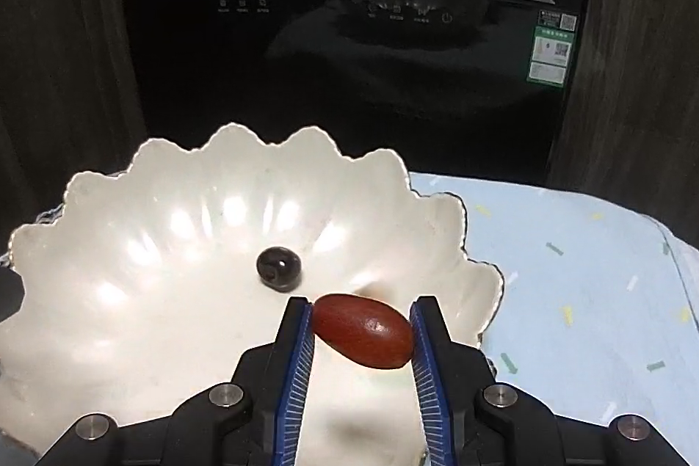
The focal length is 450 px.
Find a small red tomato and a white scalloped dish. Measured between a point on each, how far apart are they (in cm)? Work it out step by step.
Small red tomato: at (368, 332), depth ≈ 10.7 cm
White scalloped dish: at (144, 293), depth ≈ 27.3 cm
Difference across the image ≈ 15.2 cm
Depth difference = 27.3 − 10.7 = 16.6 cm
Distance = √(difference across the image² + depth difference²) = √(15.2² + 16.6²) = 22.5 cm
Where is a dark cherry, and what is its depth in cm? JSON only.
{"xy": [279, 266], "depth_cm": 27.5}
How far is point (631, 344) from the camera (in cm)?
24.4
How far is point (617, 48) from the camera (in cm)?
41.9
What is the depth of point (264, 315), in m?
0.27
